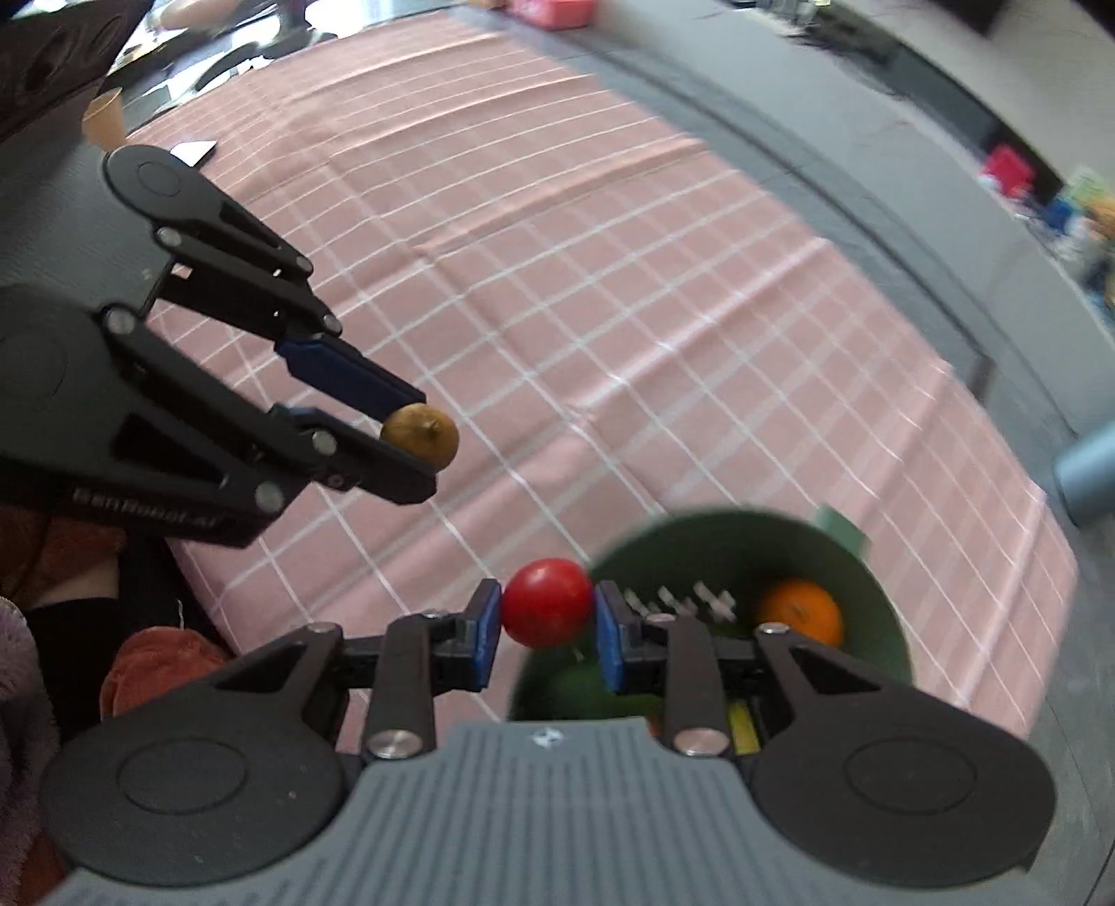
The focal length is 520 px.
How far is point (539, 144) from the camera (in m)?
0.45
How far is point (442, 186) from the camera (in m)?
0.41
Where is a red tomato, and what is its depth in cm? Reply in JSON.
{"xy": [548, 612], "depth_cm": 13.4}
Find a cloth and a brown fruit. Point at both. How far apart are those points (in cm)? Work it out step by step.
Cloth: at (627, 278), depth ≈ 38.4 cm
Brown fruit: at (421, 435), depth ≈ 16.5 cm
Difference in the image plane ≈ 17.1 cm
Depth difference = 38.4 - 16.5 = 21.9 cm
Distance = √(difference in the image plane² + depth difference²) = √(17.1² + 21.9²) = 27.8 cm
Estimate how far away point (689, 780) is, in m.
0.05
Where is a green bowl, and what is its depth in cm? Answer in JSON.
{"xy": [880, 601], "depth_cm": 21.5}
